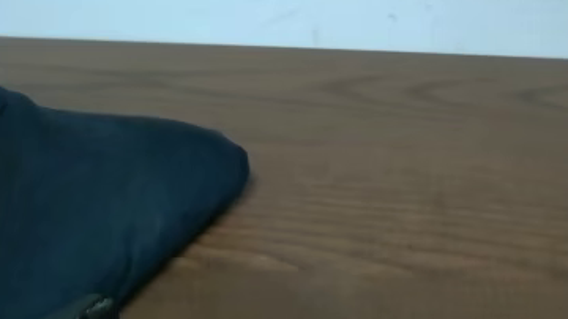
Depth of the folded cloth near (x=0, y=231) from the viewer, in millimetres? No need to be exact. Roughly 327 millimeters.
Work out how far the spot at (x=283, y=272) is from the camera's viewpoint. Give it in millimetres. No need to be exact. Roughly 326 millimeters.
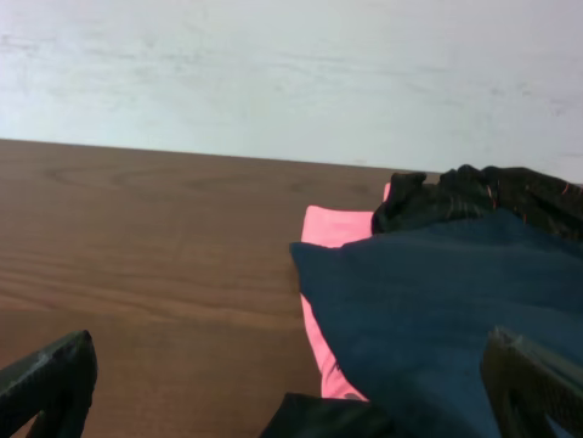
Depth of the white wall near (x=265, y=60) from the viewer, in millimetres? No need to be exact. Roughly 536 millimeters.
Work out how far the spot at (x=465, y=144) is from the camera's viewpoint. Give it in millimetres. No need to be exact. Roughly 581 millimeters.
